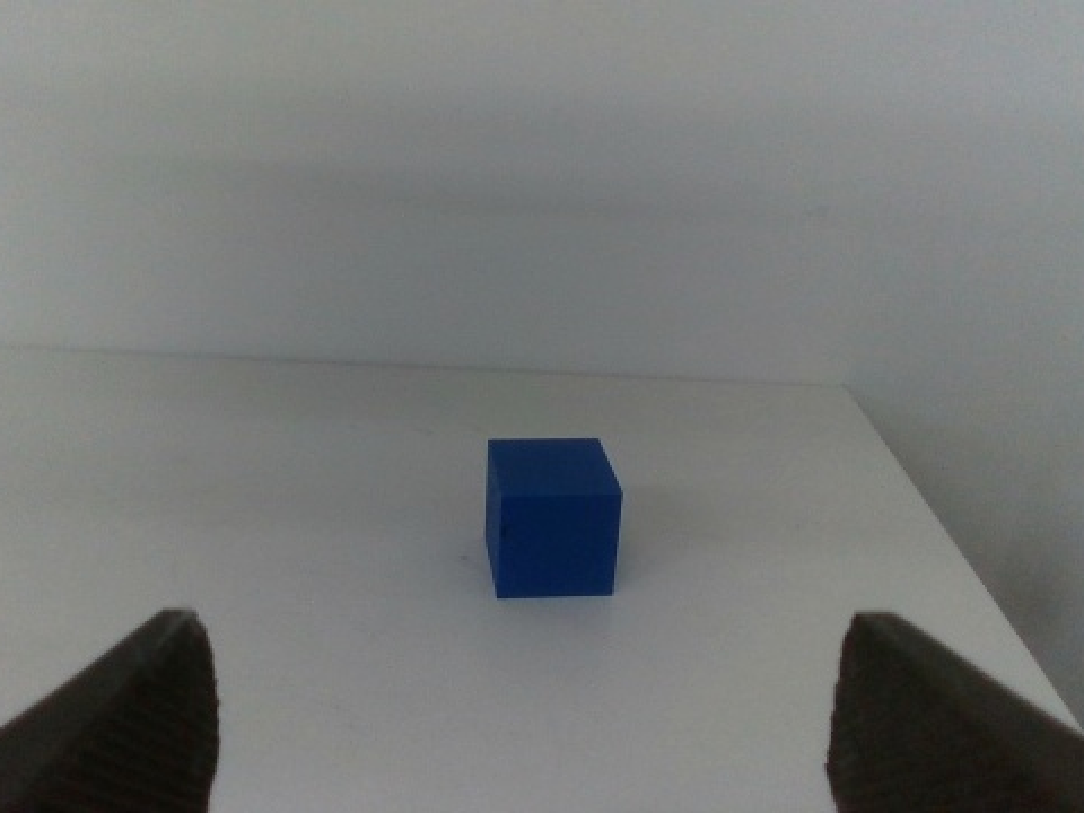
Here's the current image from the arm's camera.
Estimate the distance between the camera and the blue cube @ <549, 518>.
A. 25 cm
B. 42 cm
C. 68 cm
B
The blue cube @ <549, 518> less wide than 10 cm?
A. No
B. Yes
B
